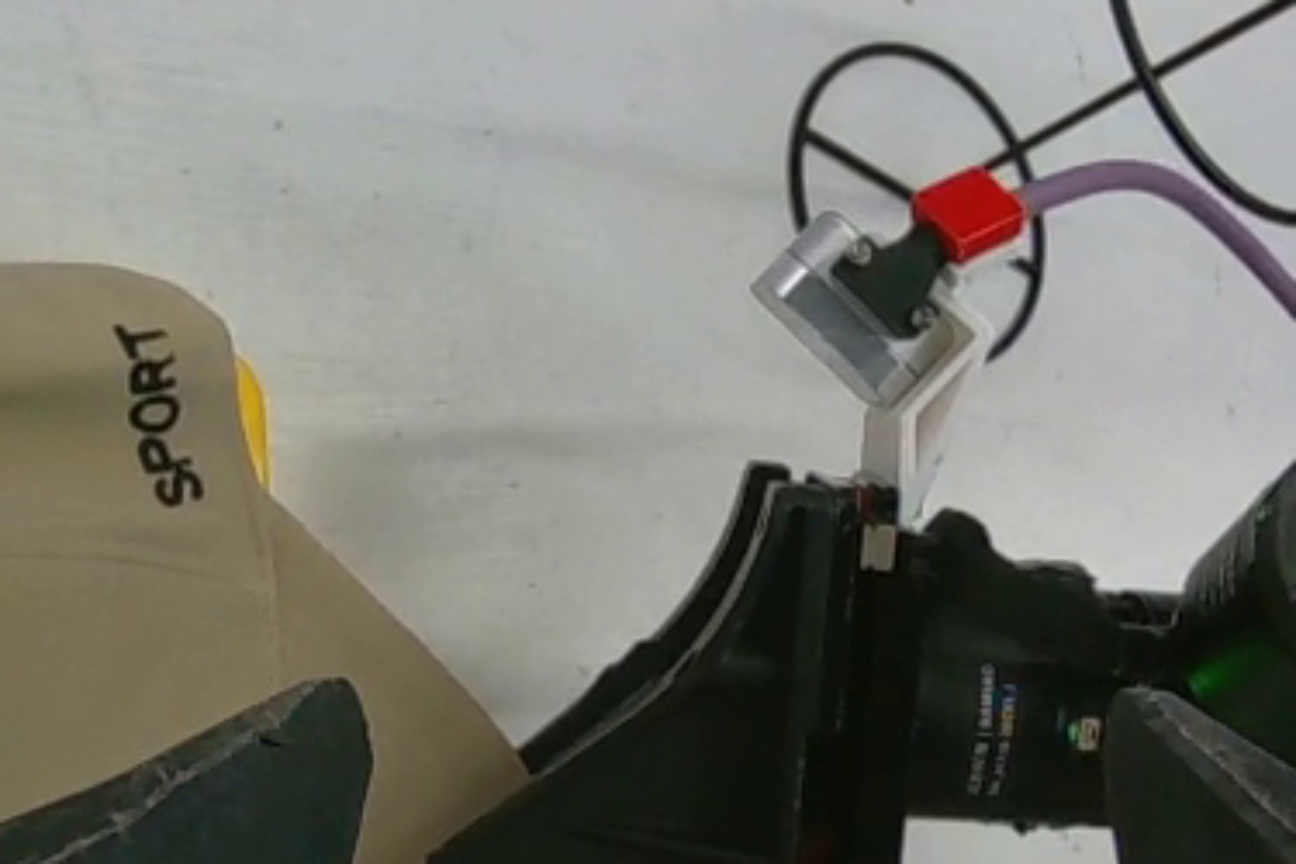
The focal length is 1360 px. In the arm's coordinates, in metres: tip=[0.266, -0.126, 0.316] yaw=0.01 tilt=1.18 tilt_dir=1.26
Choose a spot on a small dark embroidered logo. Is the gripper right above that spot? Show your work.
Small dark embroidered logo: pixel (157, 412)
Where the gripper would land: (128, 781)
Gap right in the picture ≈ -0.024 m (as if seen from straight overhead; perspective puts the point's pixel right of the landing spot)
Gap up in the picture ≈ 0.077 m
Picture right, in the arm's axes = (cos(yaw), sin(yaw)) = (cos(0.01), sin(0.01)) = (1.000, 0.010)
Picture up, in the arm's axes = (-sin(yaw), cos(yaw)) = (-0.010, 1.000)
Move = gap right × picture right + gap up × picture up = -0.024 × (1.000, 0.010) + 0.077 × (-0.010, 1.000) = (-0.025, 0.077) m
Goal = tip + move = (0.266, -0.126) + (-0.025, 0.077) = (0.241, -0.049) m
Length of the move = √((-0.025)² + 0.077²) = 0.081 m
Lined up (within 0.02 m)? 0.081 ≥ 0.02, so no
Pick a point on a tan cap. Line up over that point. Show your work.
Tan cap: pixel (1, 568)
Where the gripper would land: (128, 781)
Gap right in the picture ≈ -0.051 m
Gap up in the picture ≈ 0.039 m
Picture right, in the arm's axes = (cos(yaw), sin(yaw)) = (cos(0.01), sin(0.01)) = (1.000, 0.010)
Picture up, in the arm's axes = (-sin(yaw), cos(yaw)) = (-0.010, 1.000)
Move = gap right × picture right + gap up × picture up = -0.051 × (1.000, 0.010) + 0.039 × (-0.010, 1.000) = (-0.051, 0.038) m
Goal = tip + move = (0.266, -0.126) + (-0.051, 0.038) = (0.215, -0.088) m
Length of the move = √((-0.051)² + 0.038²) = 0.064 m
Lined up already (within 0.02 m)? 0.064 ≥ 0.02, so no
